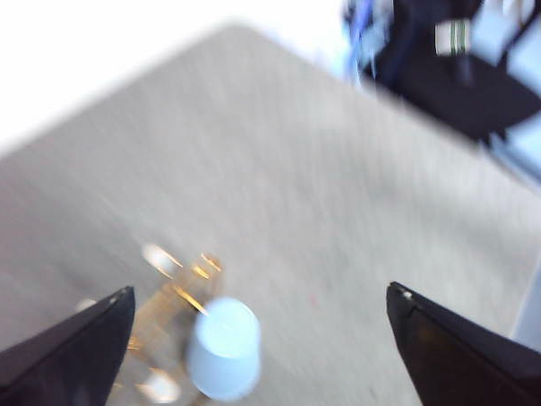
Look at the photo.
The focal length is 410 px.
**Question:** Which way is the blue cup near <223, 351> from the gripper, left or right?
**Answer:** left

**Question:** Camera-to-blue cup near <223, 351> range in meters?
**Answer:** 0.375 metres

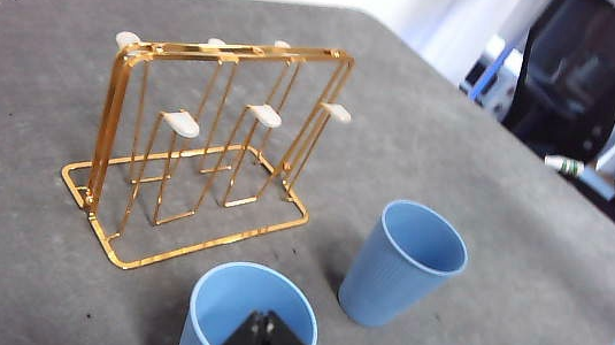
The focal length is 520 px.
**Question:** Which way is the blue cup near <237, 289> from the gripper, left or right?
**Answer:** left

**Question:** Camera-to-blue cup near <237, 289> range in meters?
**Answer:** 0.362 metres

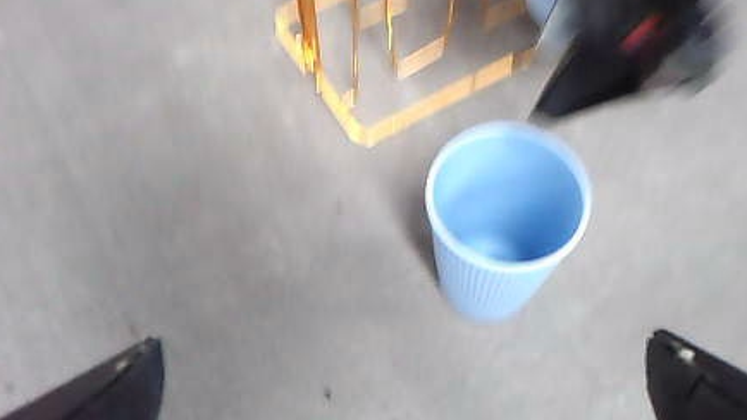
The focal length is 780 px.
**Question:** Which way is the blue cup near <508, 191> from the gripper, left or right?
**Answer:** right

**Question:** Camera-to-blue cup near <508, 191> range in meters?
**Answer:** 0.460 metres

